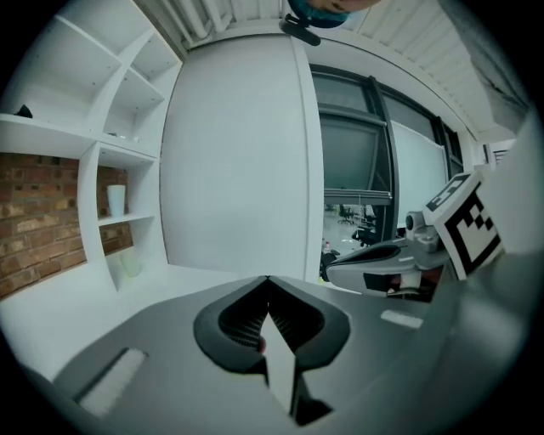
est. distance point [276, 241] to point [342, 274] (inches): 26.9
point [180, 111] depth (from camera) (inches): 27.7
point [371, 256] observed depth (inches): 5.4
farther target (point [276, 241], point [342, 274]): point [276, 241]
